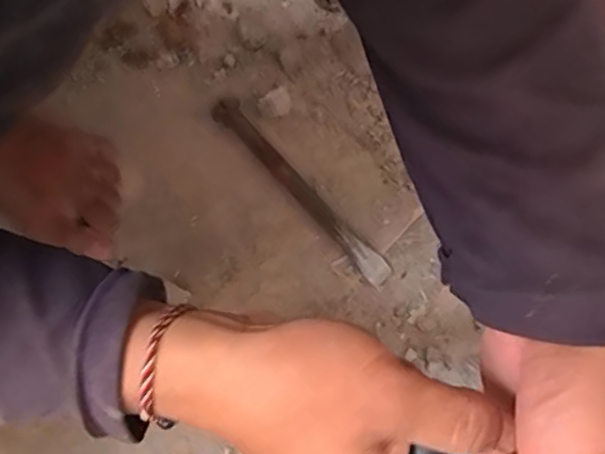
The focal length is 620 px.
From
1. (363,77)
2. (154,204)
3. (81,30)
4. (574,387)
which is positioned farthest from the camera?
(363,77)

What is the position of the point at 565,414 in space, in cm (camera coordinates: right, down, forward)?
(8.5, 6.1, 20.6)

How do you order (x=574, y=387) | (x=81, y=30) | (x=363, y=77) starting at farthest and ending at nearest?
(x=363, y=77) → (x=81, y=30) → (x=574, y=387)

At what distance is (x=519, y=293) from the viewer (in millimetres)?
225

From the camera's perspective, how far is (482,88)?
22.7 cm

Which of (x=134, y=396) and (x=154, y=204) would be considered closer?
(x=134, y=396)

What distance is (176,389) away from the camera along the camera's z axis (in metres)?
0.22

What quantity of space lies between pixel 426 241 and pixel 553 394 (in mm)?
320

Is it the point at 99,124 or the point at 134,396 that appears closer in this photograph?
the point at 134,396

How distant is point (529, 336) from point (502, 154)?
0.07 meters

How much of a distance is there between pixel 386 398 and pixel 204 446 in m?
0.28

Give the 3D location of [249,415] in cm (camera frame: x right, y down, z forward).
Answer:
(-1.8, 6.5, 21.1)

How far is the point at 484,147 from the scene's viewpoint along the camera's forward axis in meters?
0.23

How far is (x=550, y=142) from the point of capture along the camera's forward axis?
0.720 feet

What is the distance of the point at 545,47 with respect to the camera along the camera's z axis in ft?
0.71

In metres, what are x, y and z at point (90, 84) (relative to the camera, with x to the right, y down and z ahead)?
(-0.192, -0.129, 0.556)

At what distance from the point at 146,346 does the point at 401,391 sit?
90 millimetres

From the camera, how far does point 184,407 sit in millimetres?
219

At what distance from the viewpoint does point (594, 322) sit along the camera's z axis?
21.2cm

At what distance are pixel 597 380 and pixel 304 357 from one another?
9.4 cm

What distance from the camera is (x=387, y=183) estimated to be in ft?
1.79

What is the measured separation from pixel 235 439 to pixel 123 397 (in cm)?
4.3

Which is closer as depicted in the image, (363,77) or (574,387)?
(574,387)
